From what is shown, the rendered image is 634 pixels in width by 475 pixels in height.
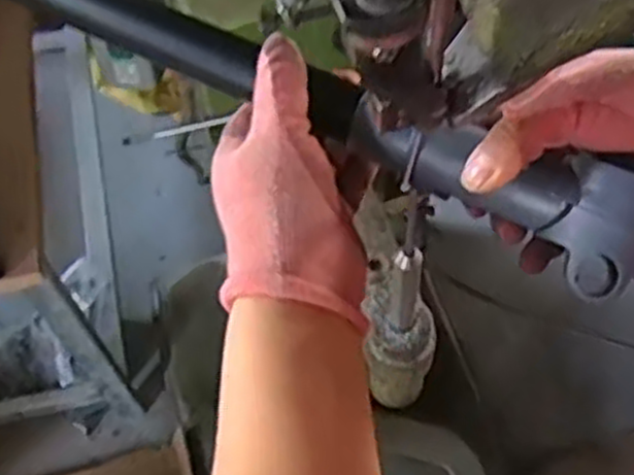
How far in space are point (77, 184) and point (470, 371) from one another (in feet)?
2.44

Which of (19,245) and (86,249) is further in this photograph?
(86,249)

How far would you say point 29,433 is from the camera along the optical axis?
1.58 meters

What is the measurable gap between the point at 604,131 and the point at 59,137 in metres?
1.25

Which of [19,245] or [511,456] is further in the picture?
[511,456]

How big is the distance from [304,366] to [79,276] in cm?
111.1

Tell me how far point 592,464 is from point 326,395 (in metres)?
1.14

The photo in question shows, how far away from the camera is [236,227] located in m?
0.34

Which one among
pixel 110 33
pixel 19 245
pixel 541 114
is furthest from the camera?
pixel 19 245

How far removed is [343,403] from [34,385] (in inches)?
48.18

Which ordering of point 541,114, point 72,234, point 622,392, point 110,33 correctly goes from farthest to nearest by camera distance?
point 72,234, point 622,392, point 110,33, point 541,114

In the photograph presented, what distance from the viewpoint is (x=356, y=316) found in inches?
13.28

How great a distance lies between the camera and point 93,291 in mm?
1365

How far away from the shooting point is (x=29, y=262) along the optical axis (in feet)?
2.33

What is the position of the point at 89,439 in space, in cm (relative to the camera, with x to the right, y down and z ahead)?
(-37.6, 33.7, 140.9)

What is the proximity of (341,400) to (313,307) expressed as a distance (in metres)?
0.04

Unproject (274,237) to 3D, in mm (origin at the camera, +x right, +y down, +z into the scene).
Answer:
(-16, 0, 327)

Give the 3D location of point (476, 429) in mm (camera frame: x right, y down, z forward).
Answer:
(274, 329, 1363)

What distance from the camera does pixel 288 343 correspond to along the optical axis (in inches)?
12.36

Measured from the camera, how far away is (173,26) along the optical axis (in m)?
0.42

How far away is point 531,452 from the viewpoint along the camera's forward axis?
134.3cm

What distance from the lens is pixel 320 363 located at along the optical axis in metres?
0.32

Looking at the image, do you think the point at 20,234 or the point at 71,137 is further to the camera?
the point at 71,137
